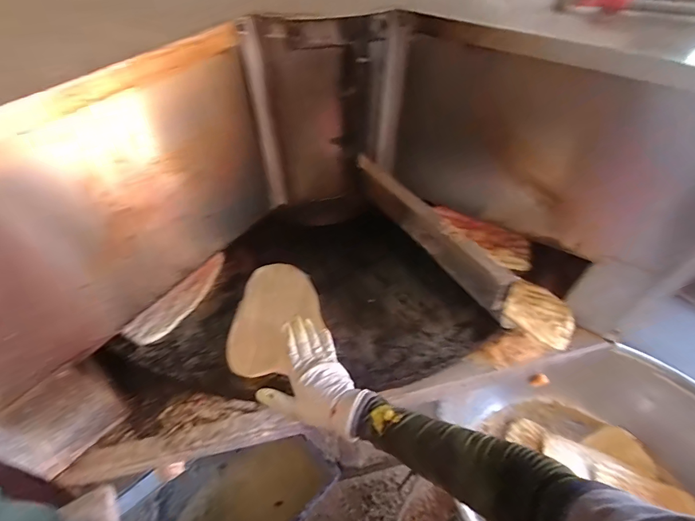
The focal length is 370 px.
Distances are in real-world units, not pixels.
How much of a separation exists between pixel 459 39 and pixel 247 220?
0.42 meters

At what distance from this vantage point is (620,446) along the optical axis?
0.90 metres

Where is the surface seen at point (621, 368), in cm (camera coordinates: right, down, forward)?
(69.7, 27.5, 95.0)

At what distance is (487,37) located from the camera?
0.49 meters

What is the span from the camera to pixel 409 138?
75.9 cm

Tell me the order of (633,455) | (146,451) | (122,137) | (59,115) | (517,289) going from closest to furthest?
1. (59,115)
2. (122,137)
3. (146,451)
4. (517,289)
5. (633,455)

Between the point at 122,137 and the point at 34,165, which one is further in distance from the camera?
the point at 122,137

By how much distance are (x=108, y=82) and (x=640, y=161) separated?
859 millimetres

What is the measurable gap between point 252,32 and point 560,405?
111.6 centimetres

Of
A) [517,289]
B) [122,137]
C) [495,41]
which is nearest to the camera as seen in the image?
[122,137]

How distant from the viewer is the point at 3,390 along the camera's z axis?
0.42 m

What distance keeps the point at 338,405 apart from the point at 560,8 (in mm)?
716

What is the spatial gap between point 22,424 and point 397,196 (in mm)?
568

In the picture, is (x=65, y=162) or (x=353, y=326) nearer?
(x=65, y=162)

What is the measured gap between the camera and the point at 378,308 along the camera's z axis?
676mm

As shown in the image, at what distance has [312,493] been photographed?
2.707 ft

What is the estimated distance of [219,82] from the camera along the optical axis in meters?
0.49

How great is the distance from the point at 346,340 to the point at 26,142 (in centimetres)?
47.2

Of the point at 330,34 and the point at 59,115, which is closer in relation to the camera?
the point at 59,115

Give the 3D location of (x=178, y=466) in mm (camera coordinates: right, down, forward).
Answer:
(-286, 349, 633)

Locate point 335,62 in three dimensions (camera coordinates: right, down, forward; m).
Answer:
(-0.017, -0.287, 0.540)

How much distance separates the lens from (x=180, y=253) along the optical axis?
0.54 m

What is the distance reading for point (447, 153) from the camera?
0.71 m
